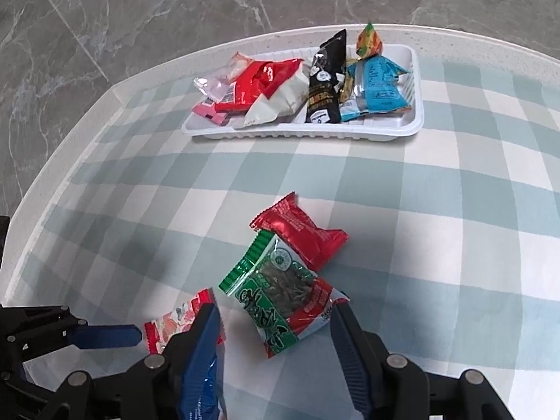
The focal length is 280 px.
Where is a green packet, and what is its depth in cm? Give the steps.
Location: (286, 299)
Edges: (254, 321), (305, 264)
Span in pixels = √((305 − 254)² + (321 − 264)²) = 76 px
Physical span ≈ 5.2 cm
Depth = focal length × physical span / span in pixels = 280 × 5.2 / 76 = 19.2 cm
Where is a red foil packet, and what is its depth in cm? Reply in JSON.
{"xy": [316, 244], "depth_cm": 19.3}
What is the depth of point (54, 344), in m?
0.146
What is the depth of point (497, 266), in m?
0.151
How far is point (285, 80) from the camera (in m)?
0.281
